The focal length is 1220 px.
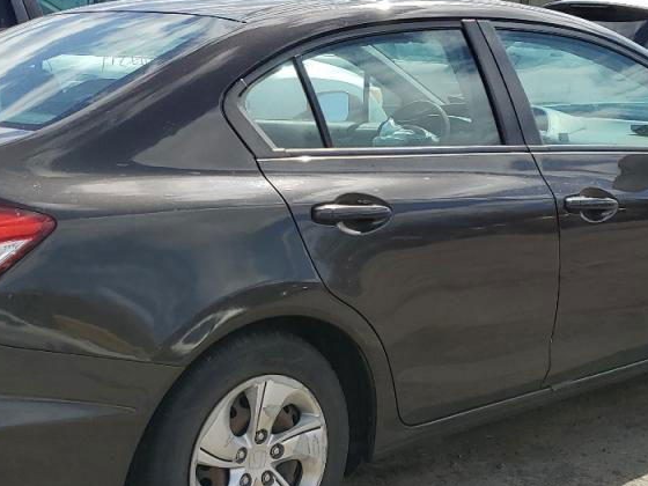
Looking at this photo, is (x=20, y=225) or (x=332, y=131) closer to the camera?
(x=20, y=225)

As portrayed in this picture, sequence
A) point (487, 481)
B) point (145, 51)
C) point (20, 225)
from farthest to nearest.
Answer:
point (487, 481) → point (145, 51) → point (20, 225)

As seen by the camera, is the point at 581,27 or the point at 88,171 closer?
the point at 88,171

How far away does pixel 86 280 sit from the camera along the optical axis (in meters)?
2.87

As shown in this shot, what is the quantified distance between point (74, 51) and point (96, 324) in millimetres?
1173

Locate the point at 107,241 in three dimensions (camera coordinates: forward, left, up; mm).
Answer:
(2922, 519, 4)

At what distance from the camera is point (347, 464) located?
3.73 meters

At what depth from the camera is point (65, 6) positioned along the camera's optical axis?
23.0 feet

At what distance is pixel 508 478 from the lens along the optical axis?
4241 mm

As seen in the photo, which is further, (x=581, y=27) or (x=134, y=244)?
(x=581, y=27)

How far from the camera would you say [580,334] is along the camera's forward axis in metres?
4.13

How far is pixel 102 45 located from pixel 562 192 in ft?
5.02

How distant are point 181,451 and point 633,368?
6.65 ft

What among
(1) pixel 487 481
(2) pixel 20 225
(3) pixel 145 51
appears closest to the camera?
(2) pixel 20 225

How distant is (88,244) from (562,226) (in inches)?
67.5

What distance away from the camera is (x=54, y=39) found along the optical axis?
391cm

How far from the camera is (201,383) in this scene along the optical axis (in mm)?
3083

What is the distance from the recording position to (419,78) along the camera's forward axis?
12.6 feet

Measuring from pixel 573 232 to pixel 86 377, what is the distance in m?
1.82

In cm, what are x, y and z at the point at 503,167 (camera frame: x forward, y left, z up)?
(389, -57, 24)

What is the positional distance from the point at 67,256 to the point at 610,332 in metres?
2.14

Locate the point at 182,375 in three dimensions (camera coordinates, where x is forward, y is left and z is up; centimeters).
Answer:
(307, 36, -33)

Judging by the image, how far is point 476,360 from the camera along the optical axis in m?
3.80
